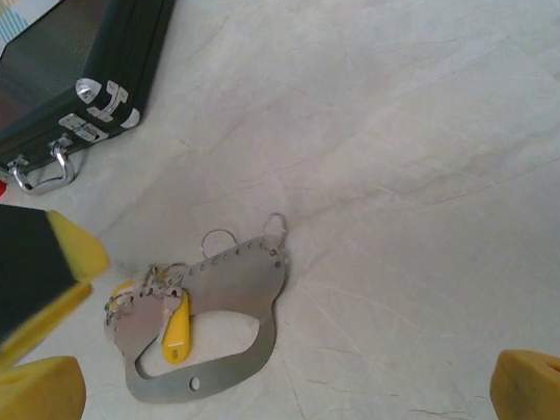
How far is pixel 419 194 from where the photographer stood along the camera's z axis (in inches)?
8.35

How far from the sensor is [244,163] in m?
0.298

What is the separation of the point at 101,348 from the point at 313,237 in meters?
0.193

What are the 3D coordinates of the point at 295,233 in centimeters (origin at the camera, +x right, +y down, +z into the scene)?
(0.9, 1.4, 24.7)

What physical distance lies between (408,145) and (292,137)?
0.275ft

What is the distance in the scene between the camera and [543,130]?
0.190 meters

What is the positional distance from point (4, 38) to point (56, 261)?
713 millimetres

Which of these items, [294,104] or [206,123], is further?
[206,123]

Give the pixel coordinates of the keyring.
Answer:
(224, 284)

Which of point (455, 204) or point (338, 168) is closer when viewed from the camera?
point (455, 204)

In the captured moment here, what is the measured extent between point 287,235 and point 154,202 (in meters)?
0.147

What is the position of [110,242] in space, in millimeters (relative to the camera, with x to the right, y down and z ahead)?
(-149, 29, 357)

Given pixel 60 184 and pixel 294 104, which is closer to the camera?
pixel 294 104

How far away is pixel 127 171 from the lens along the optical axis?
38.9cm

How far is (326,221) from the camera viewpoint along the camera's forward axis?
0.237m

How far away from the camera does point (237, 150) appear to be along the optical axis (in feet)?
1.013

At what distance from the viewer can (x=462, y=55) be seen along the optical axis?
0.231 meters

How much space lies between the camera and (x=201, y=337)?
25.6 cm
